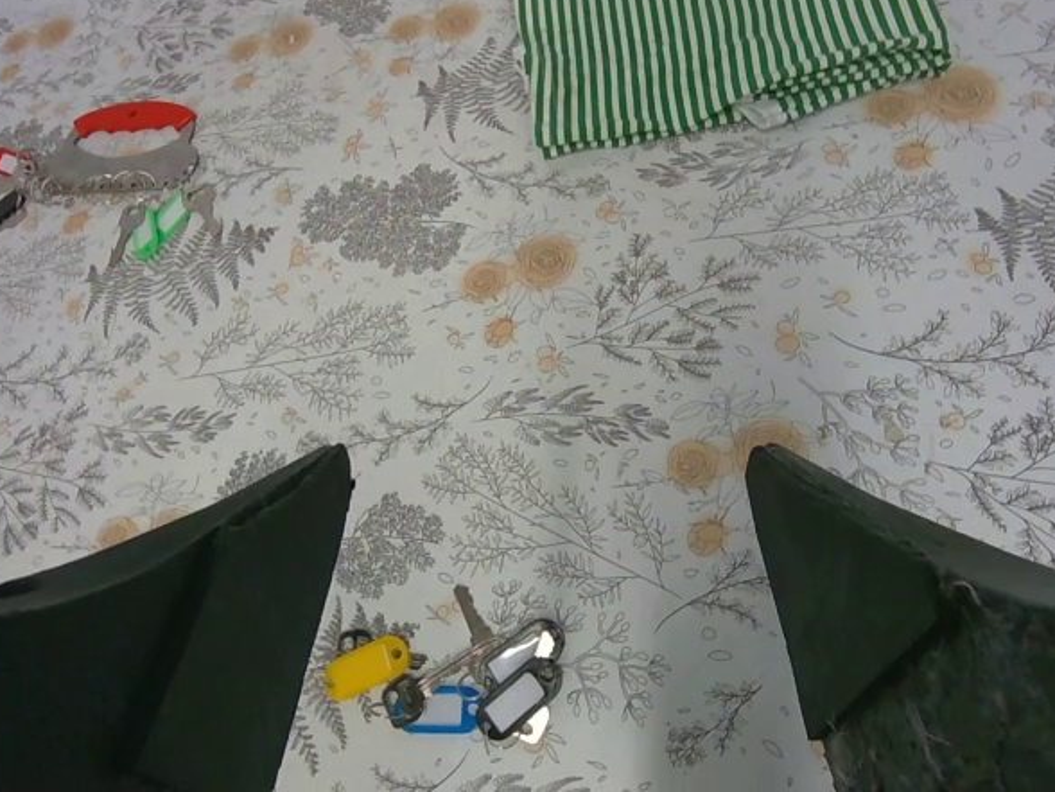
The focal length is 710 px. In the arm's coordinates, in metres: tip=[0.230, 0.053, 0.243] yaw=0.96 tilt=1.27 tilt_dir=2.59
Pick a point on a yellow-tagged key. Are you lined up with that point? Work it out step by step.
Yellow-tagged key: pixel (381, 658)
Where the gripper would land, going straight down: (650, 576)
Offset right in the picture: about -0.144 m
Offset up in the picture: about -0.039 m
Picture right, in the arm's axes = (cos(yaw), sin(yaw)) = (cos(0.96), sin(0.96)) = (0.574, 0.819)
Picture up, in the arm's axes = (-sin(yaw), cos(yaw)) = (-0.819, 0.574)
Move = offset right * picture right + offset up * picture up = -0.144 * (0.574, 0.819) + (-0.039) * (-0.819, 0.574) = (-0.051, -0.140) m
Target = tip + move = (0.230, 0.053) + (-0.051, -0.140) = (0.179, -0.087) m
Distance to move = sqrt((-0.051)^2 + (-0.140)^2) = 0.149 m
Lined up (within 0.02 m)? 0.149 >= 0.02, so no
